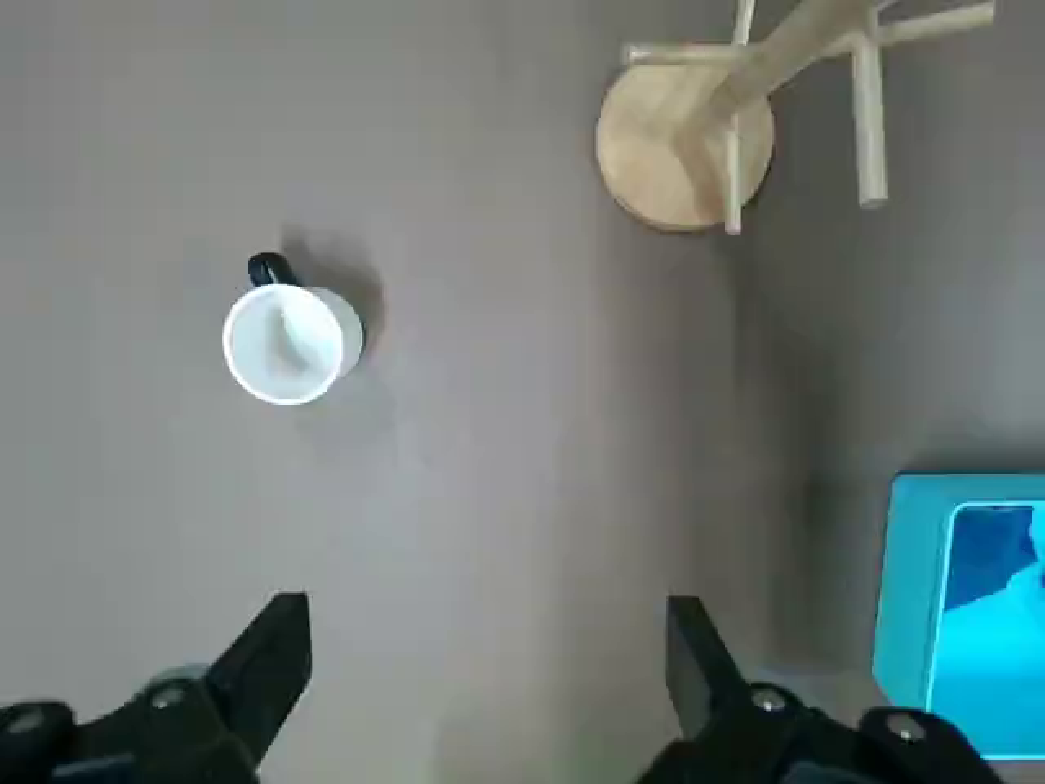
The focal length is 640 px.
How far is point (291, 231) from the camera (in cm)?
56.2
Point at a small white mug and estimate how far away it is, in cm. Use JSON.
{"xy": [291, 338], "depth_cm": 57.8}
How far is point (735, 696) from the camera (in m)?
0.100
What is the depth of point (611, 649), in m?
0.642
